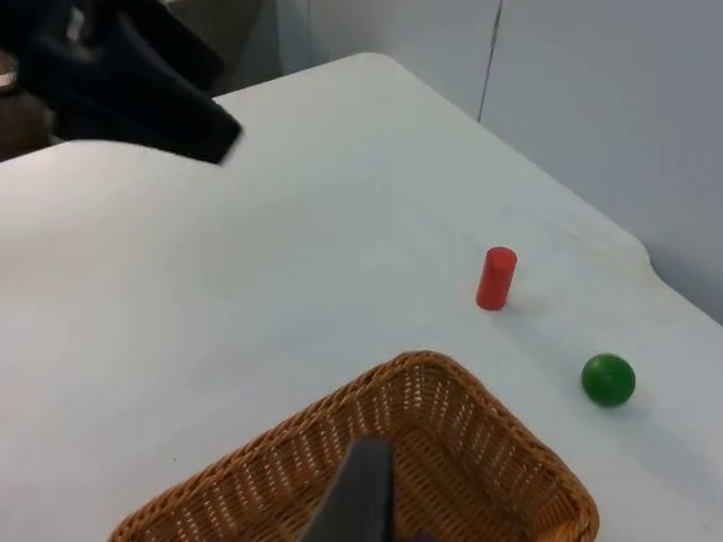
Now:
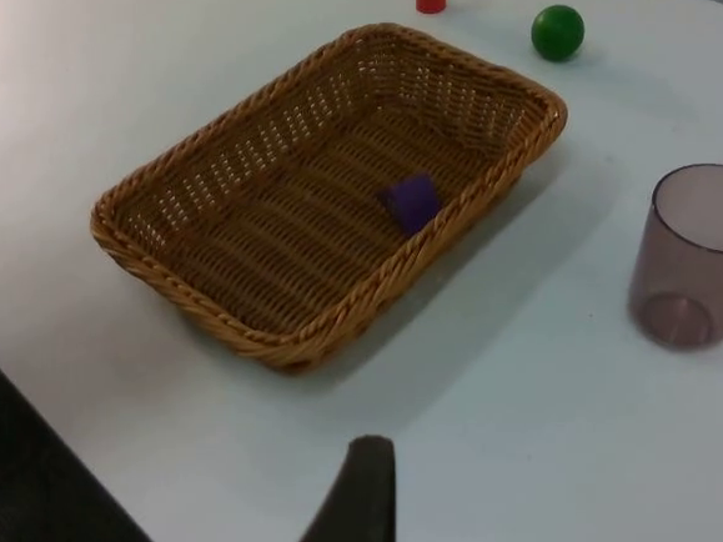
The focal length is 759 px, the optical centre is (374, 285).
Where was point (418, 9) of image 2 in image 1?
[478, 303]
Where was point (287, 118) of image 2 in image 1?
[323, 438]
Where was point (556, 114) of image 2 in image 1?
[587, 523]
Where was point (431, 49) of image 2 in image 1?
[477, 399]
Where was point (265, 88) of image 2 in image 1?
[308, 409]
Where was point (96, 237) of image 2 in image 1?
out of view
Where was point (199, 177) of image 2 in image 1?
[221, 499]
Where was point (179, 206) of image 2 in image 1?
[194, 526]
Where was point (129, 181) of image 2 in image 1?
[151, 508]
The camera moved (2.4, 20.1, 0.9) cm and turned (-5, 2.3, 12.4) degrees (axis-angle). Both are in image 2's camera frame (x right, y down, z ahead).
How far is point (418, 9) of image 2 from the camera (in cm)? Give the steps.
In image 1: (478, 303)
Lens distortion: small
Without the rotation = (478, 303) rotated by (5, -2.3, -12.4) degrees = (442, 218)
Disparity in y = 218 - 9 = 209 px
Pixels from centre = 218 - 285 = -67 px
Depth = (focal length * move down - pixels from centre * move ahead) / disparity = (759 * 20.1 - (-67) * 0.9) / 209 = (15255.9 - (-60.3)) / 209 = 15316.2 / 209 = 73.3 cm
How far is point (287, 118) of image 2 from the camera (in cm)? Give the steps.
In image 1: (323, 438)
Lens distortion: small
Without the rotation = (323, 438) rotated by (5, -2.3, -12.4) degrees = (320, 381)
Disparity in y = 381 - 118 = 263 px
Pixels from centre = 381 - 285 = 96 px
Depth = (focal length * move down - pixels from centre * move ahead) / disparity = (759 * 20.1 - 96 * 0.9) / 263 = (15255.9 - 86.4) / 263 = 15169.5 / 263 = 57.7 cm
